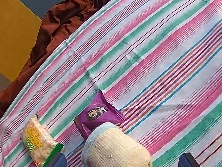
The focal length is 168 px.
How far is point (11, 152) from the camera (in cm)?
30.5
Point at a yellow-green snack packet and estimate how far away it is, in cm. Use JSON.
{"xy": [39, 143], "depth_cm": 23.7}
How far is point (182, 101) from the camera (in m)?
0.176
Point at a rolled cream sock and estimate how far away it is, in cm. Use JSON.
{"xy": [119, 160], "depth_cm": 13.9}
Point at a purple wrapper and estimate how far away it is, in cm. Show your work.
Pixel: (99, 115)
Edges: (80, 134), (112, 105)
Size in pixels = √((112 - 80)² + (134 - 105)²) = 43 px
Actual size ≈ 5.2 cm
Distance = focal length × actual size / size in pixels = 168 × 5.2 / 43 = 20.3 cm
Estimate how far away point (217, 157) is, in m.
0.135
